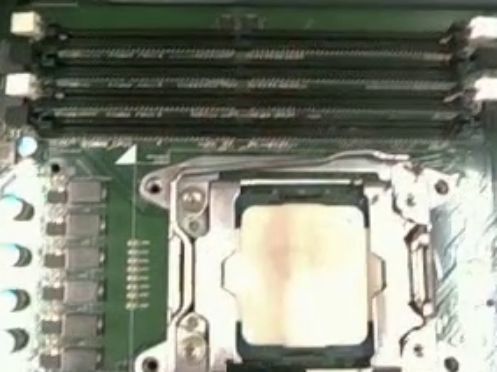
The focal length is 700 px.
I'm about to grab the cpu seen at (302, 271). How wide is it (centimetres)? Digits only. 4.6
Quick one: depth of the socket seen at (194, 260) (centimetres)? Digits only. 22.1
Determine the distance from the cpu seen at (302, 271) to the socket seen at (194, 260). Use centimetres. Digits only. 3.4
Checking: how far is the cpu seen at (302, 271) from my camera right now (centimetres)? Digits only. 21.8
